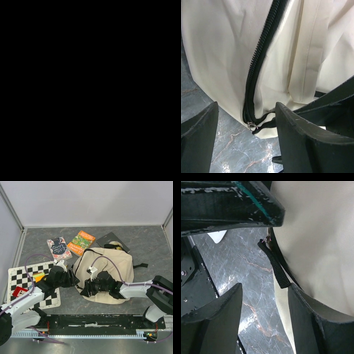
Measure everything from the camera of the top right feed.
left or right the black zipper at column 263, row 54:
Right
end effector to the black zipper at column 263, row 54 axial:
0.3 inches
